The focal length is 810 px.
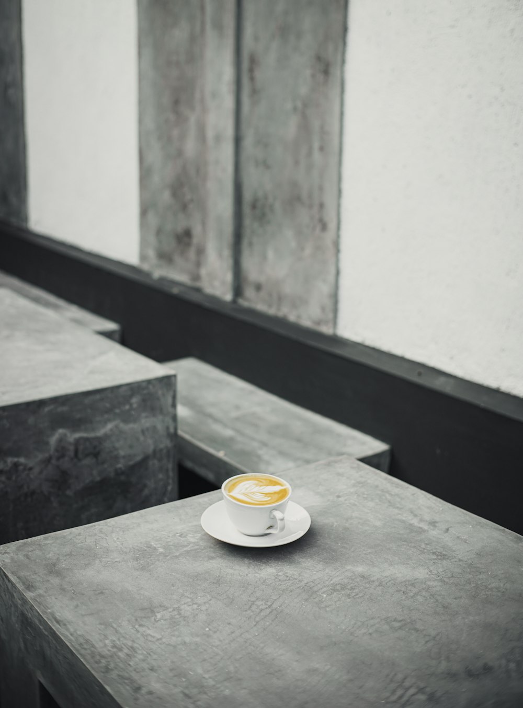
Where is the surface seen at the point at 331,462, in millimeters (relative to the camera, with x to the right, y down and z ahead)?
(161, 247, 1860)

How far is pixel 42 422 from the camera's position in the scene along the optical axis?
2.09 m

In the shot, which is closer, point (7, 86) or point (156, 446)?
point (156, 446)

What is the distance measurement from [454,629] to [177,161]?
2.83 m

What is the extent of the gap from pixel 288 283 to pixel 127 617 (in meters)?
2.04

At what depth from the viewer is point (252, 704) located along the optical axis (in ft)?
3.57

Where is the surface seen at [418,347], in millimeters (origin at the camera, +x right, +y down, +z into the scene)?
(513, -21, 2664)

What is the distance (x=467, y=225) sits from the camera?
243 cm

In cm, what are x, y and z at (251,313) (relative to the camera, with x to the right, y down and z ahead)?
(-4, -16, 332)

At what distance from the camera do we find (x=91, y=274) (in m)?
4.29

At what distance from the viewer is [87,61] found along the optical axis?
430cm

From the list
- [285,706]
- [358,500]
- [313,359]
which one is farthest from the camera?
[313,359]

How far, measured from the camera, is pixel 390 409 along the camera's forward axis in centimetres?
269

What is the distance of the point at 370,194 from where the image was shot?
108 inches

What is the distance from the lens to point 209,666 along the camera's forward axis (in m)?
1.16

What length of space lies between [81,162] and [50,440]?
8.94 feet

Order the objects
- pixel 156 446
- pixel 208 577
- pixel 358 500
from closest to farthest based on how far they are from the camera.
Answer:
pixel 208 577, pixel 358 500, pixel 156 446

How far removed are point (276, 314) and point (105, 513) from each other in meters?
1.24

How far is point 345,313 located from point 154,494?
3.30 feet

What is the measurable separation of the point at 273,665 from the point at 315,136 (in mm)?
2150

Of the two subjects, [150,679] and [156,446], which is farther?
[156,446]

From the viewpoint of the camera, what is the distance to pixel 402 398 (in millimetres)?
2635

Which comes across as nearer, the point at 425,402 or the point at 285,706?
the point at 285,706
